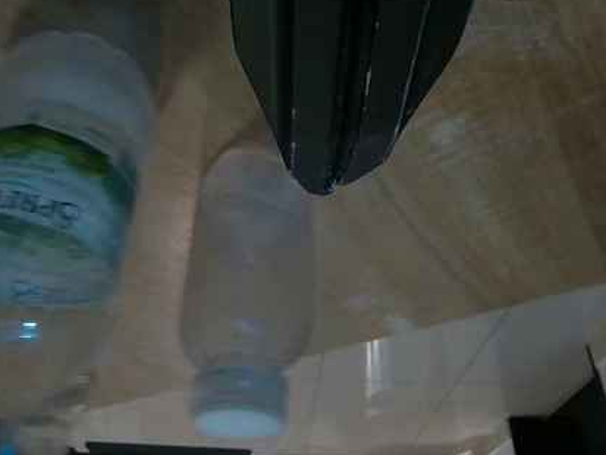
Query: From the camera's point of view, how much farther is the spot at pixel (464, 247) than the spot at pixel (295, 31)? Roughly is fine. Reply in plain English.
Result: From the camera, the spot at pixel (464, 247) is more distant than the spot at pixel (295, 31) by 25 centimeters.
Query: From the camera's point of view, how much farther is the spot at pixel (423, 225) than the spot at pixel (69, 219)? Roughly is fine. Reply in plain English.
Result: From the camera, the spot at pixel (423, 225) is more distant than the spot at pixel (69, 219) by 13 centimeters.
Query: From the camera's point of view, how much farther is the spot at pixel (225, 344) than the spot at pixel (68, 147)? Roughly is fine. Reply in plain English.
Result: From the camera, the spot at pixel (225, 344) is more distant than the spot at pixel (68, 147) by 5 centimeters.
